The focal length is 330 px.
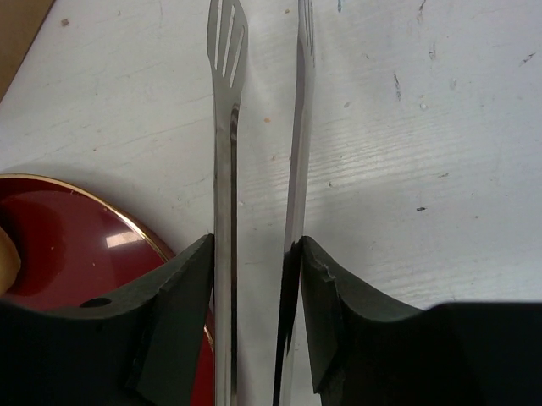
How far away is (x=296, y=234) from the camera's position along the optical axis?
19.8 cm

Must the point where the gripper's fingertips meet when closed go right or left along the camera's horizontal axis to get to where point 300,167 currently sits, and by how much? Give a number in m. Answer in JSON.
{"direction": "right", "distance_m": 0.023}

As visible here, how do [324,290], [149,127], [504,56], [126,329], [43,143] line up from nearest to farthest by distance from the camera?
[126,329], [324,290], [504,56], [149,127], [43,143]

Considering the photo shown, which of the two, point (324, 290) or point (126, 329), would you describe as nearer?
point (126, 329)

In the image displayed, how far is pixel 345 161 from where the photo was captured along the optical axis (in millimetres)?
190

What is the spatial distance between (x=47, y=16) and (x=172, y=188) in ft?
0.517

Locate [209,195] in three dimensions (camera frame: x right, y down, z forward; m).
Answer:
(-0.039, -0.008, 0.210)

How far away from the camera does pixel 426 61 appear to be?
0.178m

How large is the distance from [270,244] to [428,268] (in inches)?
3.55

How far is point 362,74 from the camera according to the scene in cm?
18.6

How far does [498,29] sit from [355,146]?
9.2 centimetres

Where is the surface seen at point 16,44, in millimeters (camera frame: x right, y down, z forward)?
(-179, -115, 231)

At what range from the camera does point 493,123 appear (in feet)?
0.562

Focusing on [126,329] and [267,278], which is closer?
[126,329]

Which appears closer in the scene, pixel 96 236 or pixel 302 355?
pixel 302 355

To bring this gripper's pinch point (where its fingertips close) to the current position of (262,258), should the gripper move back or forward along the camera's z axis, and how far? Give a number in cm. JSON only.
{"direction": "forward", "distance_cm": 5.4}

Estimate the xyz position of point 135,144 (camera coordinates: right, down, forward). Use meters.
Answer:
(-0.091, -0.043, 0.222)

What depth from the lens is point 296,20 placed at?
0.194m

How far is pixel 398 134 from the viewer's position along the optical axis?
18.3cm

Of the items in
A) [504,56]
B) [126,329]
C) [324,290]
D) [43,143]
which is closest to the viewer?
[126,329]

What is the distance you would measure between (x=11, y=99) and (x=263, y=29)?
0.647 ft

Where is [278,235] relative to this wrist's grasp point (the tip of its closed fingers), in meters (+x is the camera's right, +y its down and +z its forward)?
(0.010, 0.000, 0.051)

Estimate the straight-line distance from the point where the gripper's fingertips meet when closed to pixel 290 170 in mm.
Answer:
64

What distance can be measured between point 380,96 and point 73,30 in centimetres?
21.5

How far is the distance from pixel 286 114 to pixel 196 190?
2.90 inches

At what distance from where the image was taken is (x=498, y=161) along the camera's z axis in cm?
17.2

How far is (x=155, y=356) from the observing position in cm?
7.4
